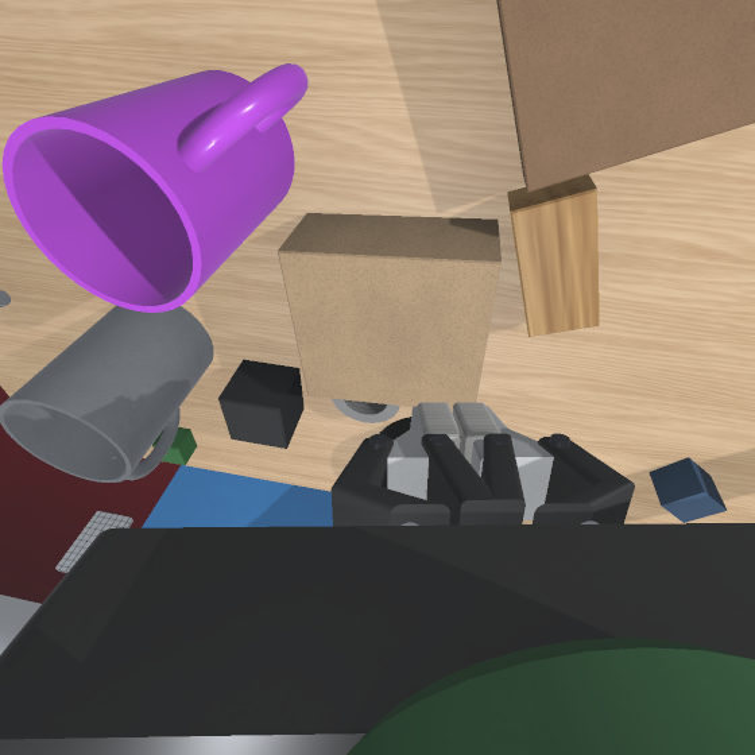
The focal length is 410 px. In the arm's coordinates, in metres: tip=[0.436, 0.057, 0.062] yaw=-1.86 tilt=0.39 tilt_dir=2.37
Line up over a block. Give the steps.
Block: pixel (557, 255)
Going straight down, the gripper lands at: (458, 293)
Offset right in the image ≈ 0.043 m
Offset up in the image ≈ 0.012 m
Image right, in the arm's axes = (cos(yaw), sin(yaw)) = (cos(-1.86), sin(-1.86)) = (-0.285, -0.958)
Image up, in the arm's axes = (-sin(yaw), cos(yaw)) = (0.958, -0.285)
Move = offset right × image right + offset up × image up = 0.043 × (-0.285, -0.958) + 0.012 × (0.958, -0.285) = (-0.001, -0.045) m
Target = tip + move = (0.436, 0.057) + (-0.001, -0.045) = (0.435, 0.012) m
Distance to move = √((-0.001)² + (-0.045)²) = 0.045 m
Lined up before moving (within 0.02 m)? 0.045 ≥ 0.02, so no
